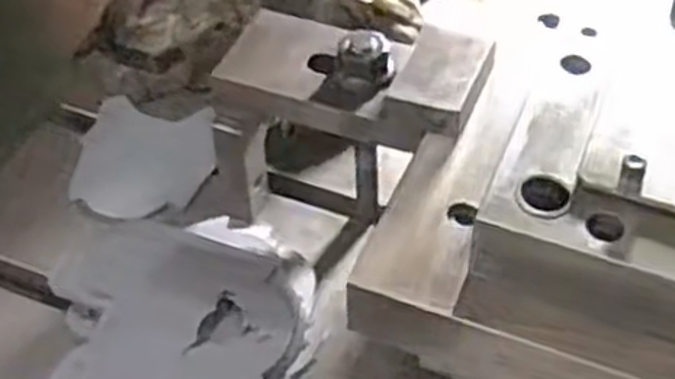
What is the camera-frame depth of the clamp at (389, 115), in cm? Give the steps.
Edges: (211, 82), (490, 62)
True size across the view: about 19.1 cm
Size in the image = sqrt((490 - 211)^2 + (82 - 62)^2) = 280 px
Focal length: about 940 px
Distance from the camera = focal length * true size / size in the image = 940 * 19.1 / 280 = 64.1 cm
